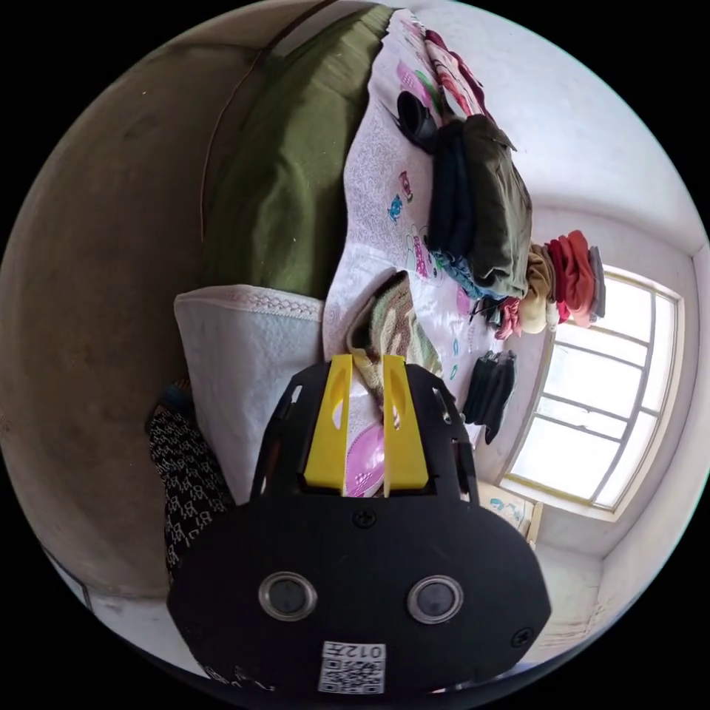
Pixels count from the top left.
Q1. Is point column 494, row 462 nearer the camera than point column 378, row 198, or is it the reverse?
a: point column 378, row 198
b: point column 494, row 462
A1. a

Q2. Please tell me the depth of point column 371, row 274 as seen from the camera.
a: 19.8cm
b: 72.1cm
c: 137.7cm
d: 37.8cm
A2. a

Q3. Give me the depth of point column 370, row 475.
a: 23.8cm
b: 48.2cm
c: 33.9cm
A3. c

Q4. Depth of point column 367, row 404 from the viewer?
a: 26.2cm
b: 7.5cm
c: 4.0cm
d: 14.0cm
A4. a

Q5. Give me the range from the camera to point column 529, row 441.
a: 363.9cm
b: 733.4cm
c: 180.6cm
d: 89.6cm
A5. c

Q6. Estimate how far from the lens point column 392, row 174 is.
a: 6.9cm
b: 18.7cm
c: 4.2cm
d: 11.3cm
A6. b

Q7. What's the as-the-crow-flies distance from point column 371, row 274 to point column 370, row 475?
a: 32.4cm
b: 67.9cm
A7. a

